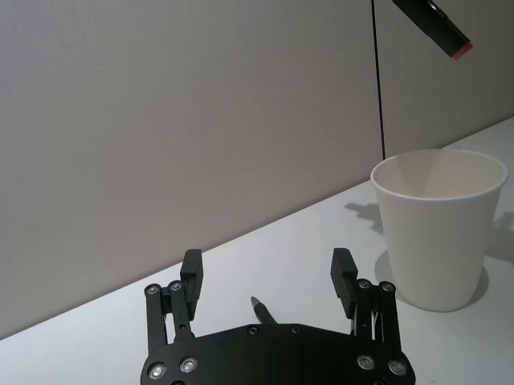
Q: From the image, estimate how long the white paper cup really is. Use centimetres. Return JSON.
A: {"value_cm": 12.7}
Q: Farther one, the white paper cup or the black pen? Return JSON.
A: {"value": "black pen"}
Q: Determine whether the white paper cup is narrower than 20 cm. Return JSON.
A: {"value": true}
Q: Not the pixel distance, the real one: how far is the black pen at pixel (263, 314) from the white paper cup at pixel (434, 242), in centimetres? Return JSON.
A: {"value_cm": 16.0}
